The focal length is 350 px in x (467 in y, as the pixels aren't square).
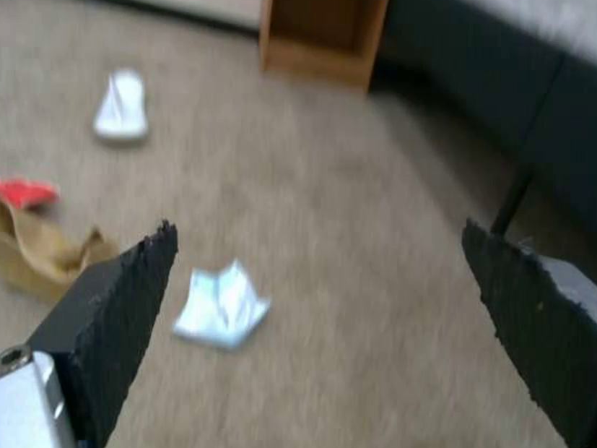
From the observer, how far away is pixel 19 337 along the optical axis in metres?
0.420

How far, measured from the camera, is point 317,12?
1.265 metres

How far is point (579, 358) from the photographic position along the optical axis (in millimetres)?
80

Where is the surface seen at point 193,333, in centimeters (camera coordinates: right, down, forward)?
(-14.1, 11.1, 47.0)

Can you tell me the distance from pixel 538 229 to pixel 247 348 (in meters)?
0.800

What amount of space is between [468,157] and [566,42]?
0.541 meters

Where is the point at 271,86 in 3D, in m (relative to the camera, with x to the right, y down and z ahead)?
(-0.091, -0.339, 1.166)

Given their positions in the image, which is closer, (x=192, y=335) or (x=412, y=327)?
(x=192, y=335)

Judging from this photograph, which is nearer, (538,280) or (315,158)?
(538,280)

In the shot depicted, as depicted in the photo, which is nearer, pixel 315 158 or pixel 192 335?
pixel 192 335

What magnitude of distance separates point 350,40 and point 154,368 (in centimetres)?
117.4

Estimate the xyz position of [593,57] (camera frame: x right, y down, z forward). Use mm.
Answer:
(439, -186, 534)

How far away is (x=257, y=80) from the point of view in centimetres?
117.1

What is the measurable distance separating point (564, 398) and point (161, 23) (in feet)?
5.011

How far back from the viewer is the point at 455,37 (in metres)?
0.857

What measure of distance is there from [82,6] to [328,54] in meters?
0.915

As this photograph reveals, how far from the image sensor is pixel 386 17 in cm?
123.8

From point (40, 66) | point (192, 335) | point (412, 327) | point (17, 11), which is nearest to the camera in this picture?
point (192, 335)

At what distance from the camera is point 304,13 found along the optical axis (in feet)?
4.144

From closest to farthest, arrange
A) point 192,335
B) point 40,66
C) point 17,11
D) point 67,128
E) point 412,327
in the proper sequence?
point 192,335 → point 412,327 → point 67,128 → point 40,66 → point 17,11

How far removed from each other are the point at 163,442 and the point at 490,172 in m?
1.042

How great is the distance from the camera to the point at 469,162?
1084 mm

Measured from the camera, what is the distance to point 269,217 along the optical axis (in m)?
0.695
